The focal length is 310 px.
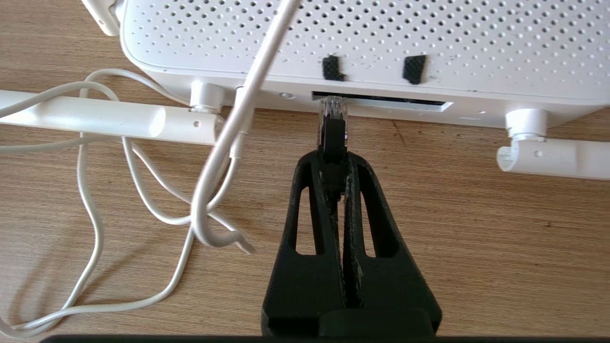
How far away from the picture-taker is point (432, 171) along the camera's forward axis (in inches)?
5.74

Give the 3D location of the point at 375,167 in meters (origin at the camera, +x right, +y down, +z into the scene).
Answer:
(0.033, -0.004, 0.148)

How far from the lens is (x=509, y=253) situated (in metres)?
0.14

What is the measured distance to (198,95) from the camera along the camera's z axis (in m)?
0.13

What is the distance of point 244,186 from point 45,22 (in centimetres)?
14.7

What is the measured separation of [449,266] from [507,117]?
0.07m

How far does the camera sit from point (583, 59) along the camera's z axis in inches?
4.45

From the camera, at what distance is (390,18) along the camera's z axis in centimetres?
11.8

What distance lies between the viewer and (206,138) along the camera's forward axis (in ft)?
0.42

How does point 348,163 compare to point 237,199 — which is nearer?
point 348,163

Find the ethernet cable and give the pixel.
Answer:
(331, 133)

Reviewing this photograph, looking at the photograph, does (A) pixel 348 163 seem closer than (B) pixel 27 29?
Yes

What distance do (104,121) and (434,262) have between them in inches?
6.19

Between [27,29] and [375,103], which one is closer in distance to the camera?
[375,103]

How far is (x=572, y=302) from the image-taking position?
13.4 cm

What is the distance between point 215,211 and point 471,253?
0.389 ft

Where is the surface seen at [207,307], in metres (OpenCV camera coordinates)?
(-0.046, 0.060, 0.142)

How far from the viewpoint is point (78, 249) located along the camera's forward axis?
14.9 centimetres
